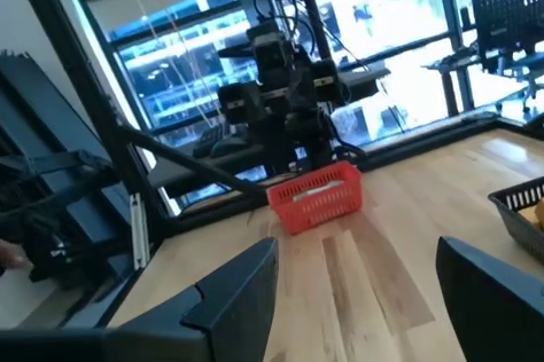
Input: How wide must the gripper open to fit around the red basket?
Output: Just about 14.1 cm.
Input: Estimate the camera's range to the red basket.
Output: I'd say 59.1 cm.
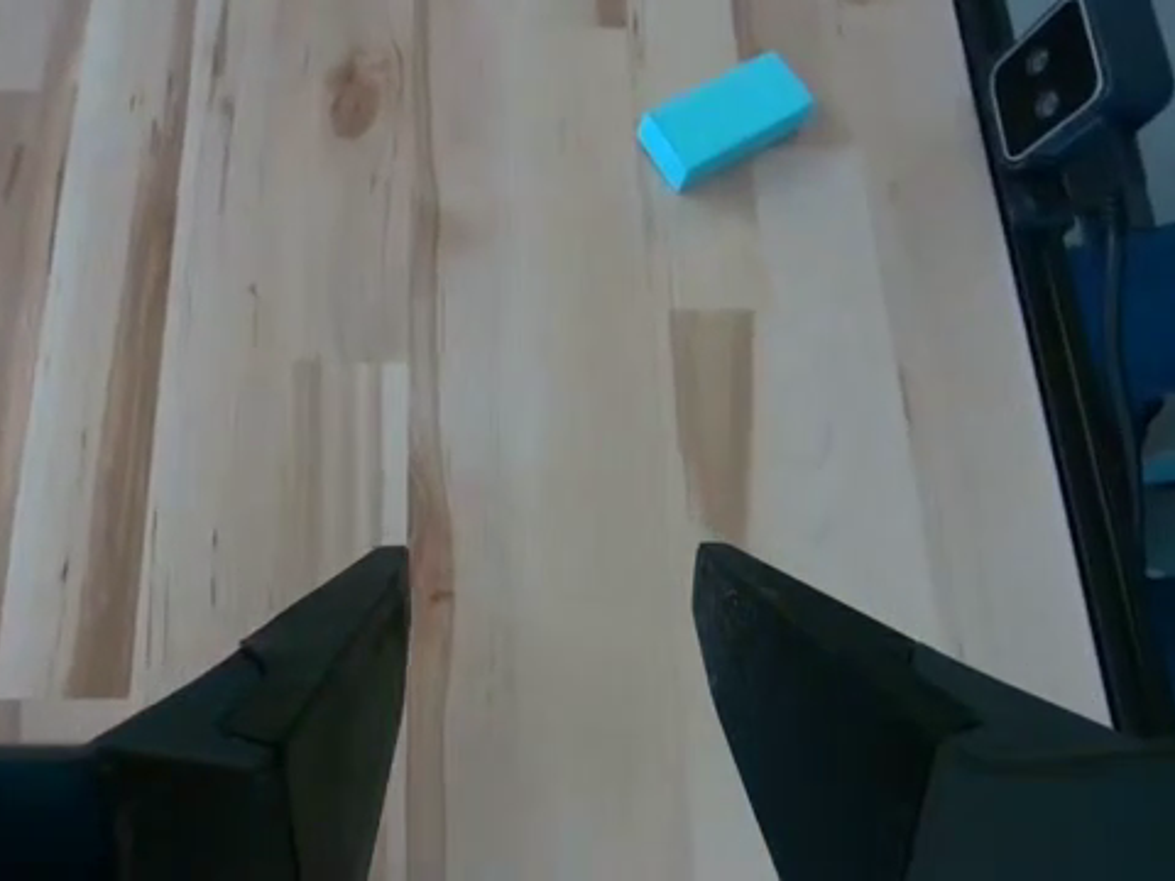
Input: How wide must the gripper open to fit around the teal block?
Output: Just about 3.2 cm.
Input: Estimate the camera's range to the teal block.
Output: I'd say 29.9 cm.
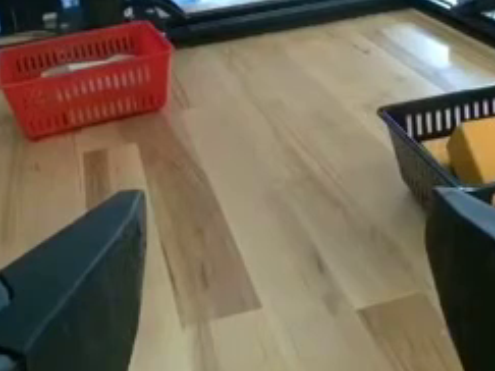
Input: Estimate the camera's range to the block located at [489, 162].
Output: I'd say 37.7 cm.
